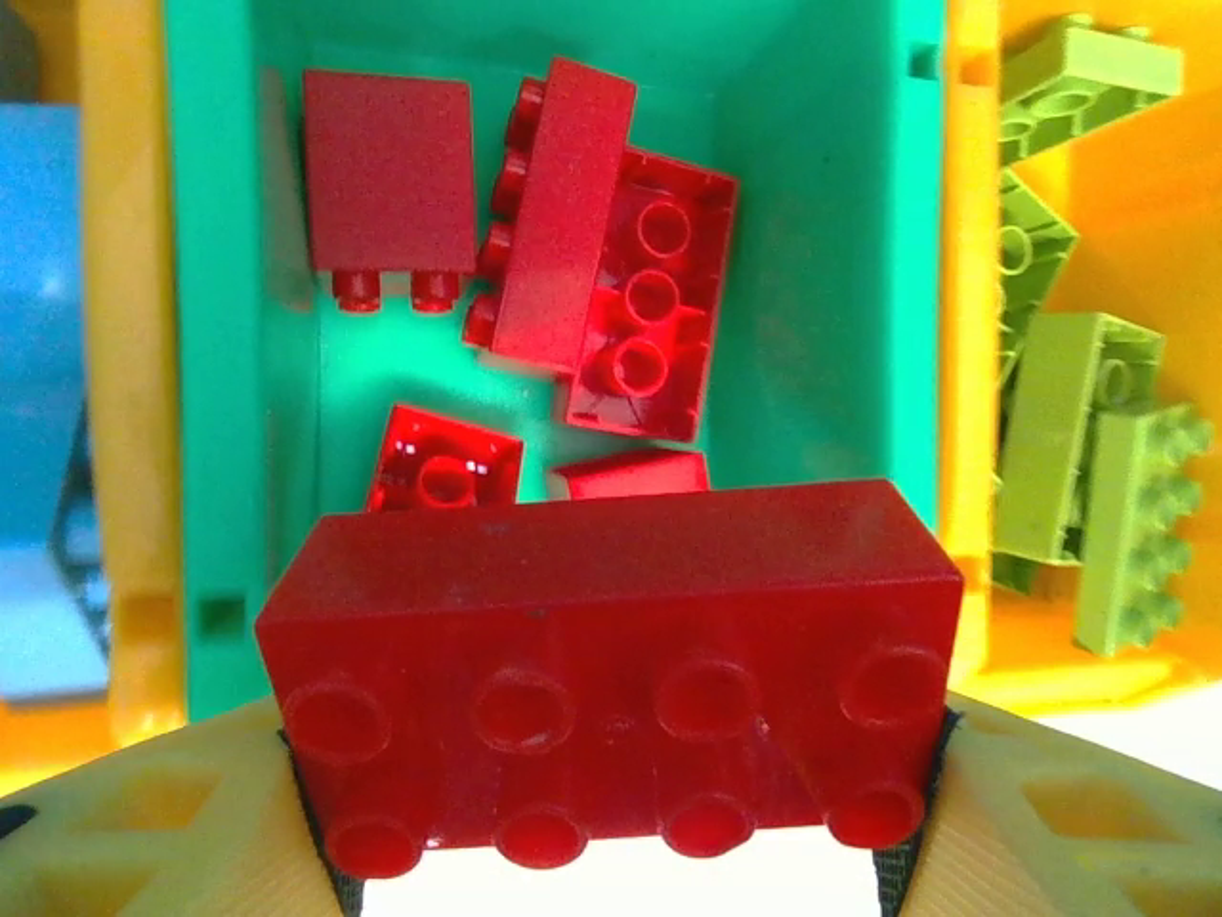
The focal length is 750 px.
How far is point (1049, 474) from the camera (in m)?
0.187
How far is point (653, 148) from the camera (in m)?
0.188
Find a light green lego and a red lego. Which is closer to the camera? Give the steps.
Light green lego: pixel (1142, 495), depth ≈ 18.0 cm
Red lego: pixel (697, 669), depth ≈ 6.5 cm
Compare the depths: 6.5 < 18.0
Closer: red lego
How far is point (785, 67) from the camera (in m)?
0.157
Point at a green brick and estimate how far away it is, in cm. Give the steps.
Location: (1089, 362)
Opposite edges: (1042, 562), (1102, 314)
Span in pixels = √((1102 − 1042)² + (562 − 314)²) = 255 px
Real span ≈ 6.3 cm
Distance = focal length × real span / span in pixels = 750 × 6.3 / 255 = 18.5 cm
